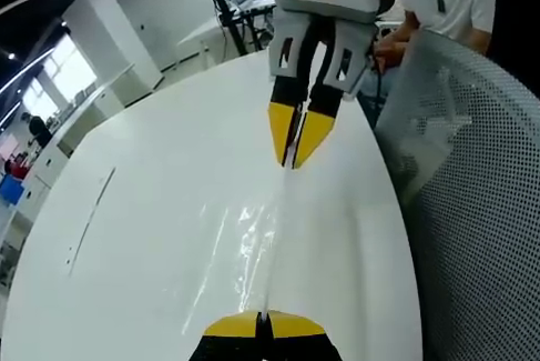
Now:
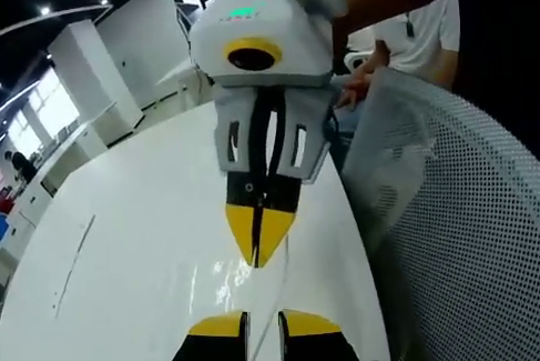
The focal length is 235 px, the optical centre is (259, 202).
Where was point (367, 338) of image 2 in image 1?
[392, 299]
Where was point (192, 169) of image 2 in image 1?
[217, 122]
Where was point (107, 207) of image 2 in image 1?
[126, 161]
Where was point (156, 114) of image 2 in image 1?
[177, 75]
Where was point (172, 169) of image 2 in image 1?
[195, 122]
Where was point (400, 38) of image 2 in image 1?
[431, 12]
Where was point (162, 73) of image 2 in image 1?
[183, 35]
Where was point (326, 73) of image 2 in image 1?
[373, 12]
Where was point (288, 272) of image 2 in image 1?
[316, 225]
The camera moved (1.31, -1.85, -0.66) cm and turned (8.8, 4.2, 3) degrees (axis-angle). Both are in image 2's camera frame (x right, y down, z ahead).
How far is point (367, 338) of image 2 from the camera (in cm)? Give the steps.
In image 1: (392, 299)
Lens distortion: too large to triangulate
Depth by eye: about 18.3 cm
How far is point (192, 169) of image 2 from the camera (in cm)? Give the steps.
In image 1: (217, 122)
Lens distortion: small
Corrected for the turn = (217, 122) rotated by (-8.8, -4.2, -3) degrees = (198, 162)
Disparity in y = 162 - 169 = -7 px, too small to triangulate
Depth by eye: about 48.9 cm
